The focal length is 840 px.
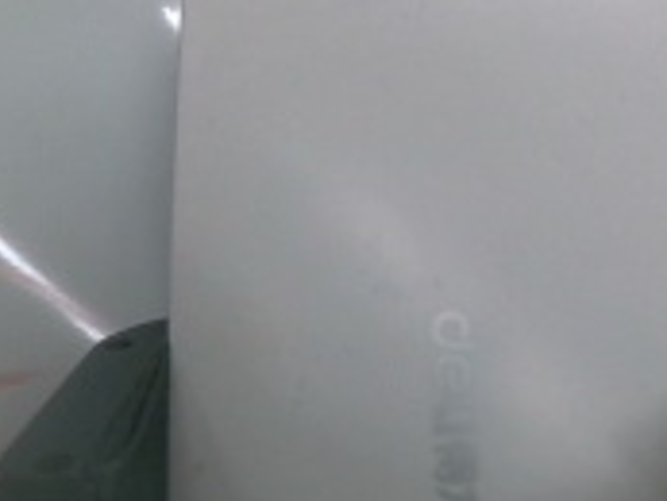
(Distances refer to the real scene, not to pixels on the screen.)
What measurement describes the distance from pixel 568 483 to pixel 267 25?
5.8 cm

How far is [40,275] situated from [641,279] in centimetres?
8.4

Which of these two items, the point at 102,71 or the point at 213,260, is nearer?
the point at 213,260

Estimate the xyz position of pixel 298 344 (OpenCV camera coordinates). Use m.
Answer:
(-0.003, 0.010, 0.084)

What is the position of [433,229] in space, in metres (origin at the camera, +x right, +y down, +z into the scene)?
(0.010, -0.002, 0.087)

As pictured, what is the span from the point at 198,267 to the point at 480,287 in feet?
0.095

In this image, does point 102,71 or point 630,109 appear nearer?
point 630,109

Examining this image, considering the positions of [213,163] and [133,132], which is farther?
[133,132]

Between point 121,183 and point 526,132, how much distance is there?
0.063 m

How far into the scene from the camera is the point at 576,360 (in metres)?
0.083

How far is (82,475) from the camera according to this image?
0.066m

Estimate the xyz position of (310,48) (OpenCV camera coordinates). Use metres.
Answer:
(-0.002, -0.022, 0.094)

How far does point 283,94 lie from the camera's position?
0.302 feet

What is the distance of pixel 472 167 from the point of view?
89 millimetres

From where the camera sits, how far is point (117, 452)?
0.070 meters

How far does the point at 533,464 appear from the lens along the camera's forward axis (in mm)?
80

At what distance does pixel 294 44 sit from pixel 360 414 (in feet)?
0.134

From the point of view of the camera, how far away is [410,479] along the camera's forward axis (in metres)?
0.080

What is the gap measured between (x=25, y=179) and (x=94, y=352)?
0.049m

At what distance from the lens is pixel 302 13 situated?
3.75 inches

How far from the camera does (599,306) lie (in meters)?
0.085
